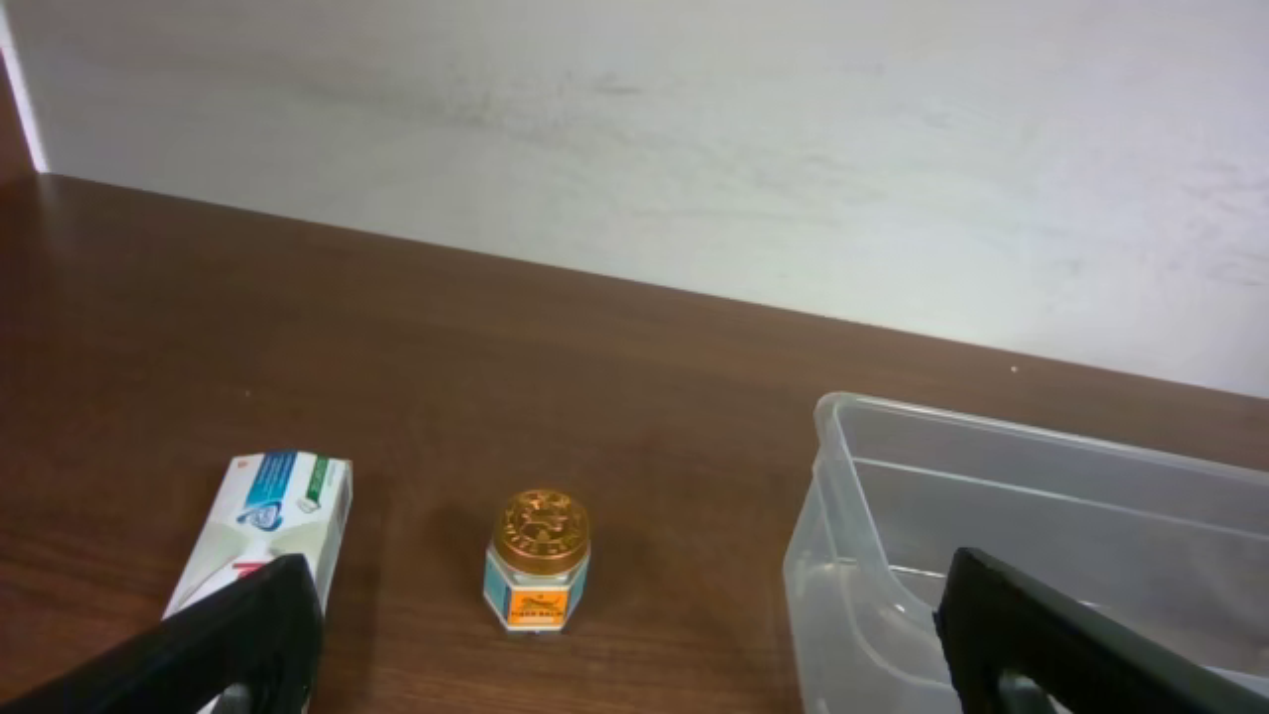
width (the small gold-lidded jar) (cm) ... 4.1
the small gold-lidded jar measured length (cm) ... 5.8
